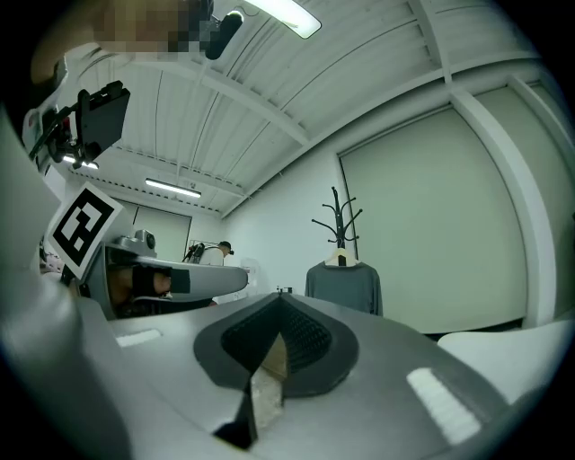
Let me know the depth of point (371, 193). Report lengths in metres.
approximately 1.259 m
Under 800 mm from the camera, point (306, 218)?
no
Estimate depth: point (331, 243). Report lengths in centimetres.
approximately 138.5 cm
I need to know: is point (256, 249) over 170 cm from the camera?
yes
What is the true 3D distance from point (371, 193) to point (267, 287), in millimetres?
approximately 1947 mm
